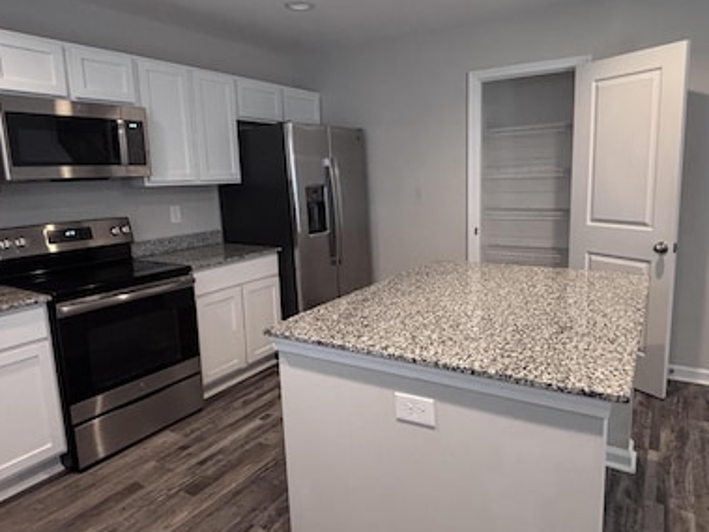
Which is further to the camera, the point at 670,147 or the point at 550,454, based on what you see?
the point at 670,147

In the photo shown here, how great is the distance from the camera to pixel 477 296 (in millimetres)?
1904

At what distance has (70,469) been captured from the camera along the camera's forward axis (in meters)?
2.47

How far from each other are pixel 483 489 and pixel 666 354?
2002 mm

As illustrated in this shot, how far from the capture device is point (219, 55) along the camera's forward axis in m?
3.73

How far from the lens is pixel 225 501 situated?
2195 millimetres

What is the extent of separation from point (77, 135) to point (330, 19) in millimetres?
1750

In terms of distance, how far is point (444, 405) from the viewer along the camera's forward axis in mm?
1371

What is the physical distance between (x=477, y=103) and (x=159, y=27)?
2249mm

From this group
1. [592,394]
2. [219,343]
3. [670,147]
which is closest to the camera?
[592,394]

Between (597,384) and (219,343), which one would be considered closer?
(597,384)

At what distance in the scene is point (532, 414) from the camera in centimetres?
123

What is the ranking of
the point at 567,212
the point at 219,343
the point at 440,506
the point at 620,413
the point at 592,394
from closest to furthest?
the point at 592,394 < the point at 440,506 < the point at 620,413 < the point at 219,343 < the point at 567,212

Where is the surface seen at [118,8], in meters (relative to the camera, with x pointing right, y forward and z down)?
(-1.41, 3.04, -1.56)

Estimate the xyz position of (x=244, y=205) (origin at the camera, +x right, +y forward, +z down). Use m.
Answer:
(-0.79, 3.63, -0.45)

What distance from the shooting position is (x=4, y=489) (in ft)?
7.52

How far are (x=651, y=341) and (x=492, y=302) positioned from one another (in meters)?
1.60

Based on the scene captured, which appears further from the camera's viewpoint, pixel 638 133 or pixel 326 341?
pixel 638 133

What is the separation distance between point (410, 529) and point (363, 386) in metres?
0.46

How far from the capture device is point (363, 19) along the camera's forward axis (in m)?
3.33

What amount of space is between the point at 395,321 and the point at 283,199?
2007mm

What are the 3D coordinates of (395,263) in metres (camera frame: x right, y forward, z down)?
(0.36, 4.20, -0.03)

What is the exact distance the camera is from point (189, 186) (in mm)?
3510
